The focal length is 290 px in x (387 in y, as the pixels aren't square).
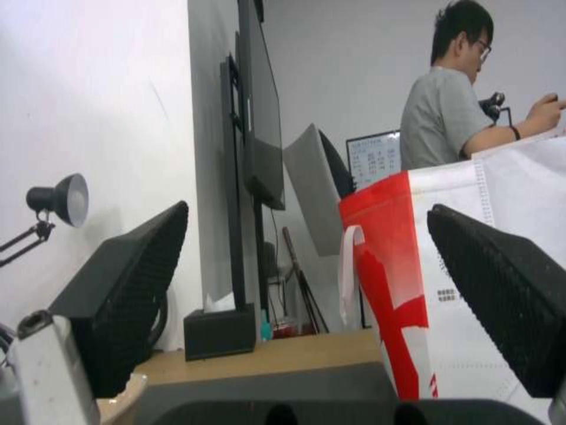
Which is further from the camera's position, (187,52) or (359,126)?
(359,126)

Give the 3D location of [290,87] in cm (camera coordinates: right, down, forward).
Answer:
(4.4, -107.0, 324.7)

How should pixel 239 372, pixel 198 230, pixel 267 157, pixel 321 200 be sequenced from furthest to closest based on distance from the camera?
pixel 321 200
pixel 267 157
pixel 198 230
pixel 239 372

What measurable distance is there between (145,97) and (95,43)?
0.26 metres

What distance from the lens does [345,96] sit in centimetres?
317.2

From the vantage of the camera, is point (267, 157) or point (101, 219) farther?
point (267, 157)

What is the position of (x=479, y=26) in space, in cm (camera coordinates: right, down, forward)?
(88.2, -63.9, 129.5)

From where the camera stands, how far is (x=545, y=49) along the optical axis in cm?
291.2

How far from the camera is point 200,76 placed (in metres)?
1.10

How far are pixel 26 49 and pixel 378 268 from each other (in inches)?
54.48

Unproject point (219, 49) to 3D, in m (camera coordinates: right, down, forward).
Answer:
(-0.326, -0.592, 1.369)

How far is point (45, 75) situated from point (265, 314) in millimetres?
1166

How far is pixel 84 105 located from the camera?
1031 millimetres

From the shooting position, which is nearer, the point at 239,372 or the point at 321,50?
the point at 239,372

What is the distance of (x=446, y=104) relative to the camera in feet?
3.76

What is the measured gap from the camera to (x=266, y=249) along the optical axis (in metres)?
2.00

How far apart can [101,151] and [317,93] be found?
2555 mm

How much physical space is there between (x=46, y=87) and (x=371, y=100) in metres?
2.85

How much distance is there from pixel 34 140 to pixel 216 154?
2.159ft

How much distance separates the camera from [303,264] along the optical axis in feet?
10.24

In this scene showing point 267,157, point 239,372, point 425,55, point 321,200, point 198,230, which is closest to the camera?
point 239,372

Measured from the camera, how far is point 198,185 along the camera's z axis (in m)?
1.01

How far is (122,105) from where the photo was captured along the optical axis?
3.350 ft
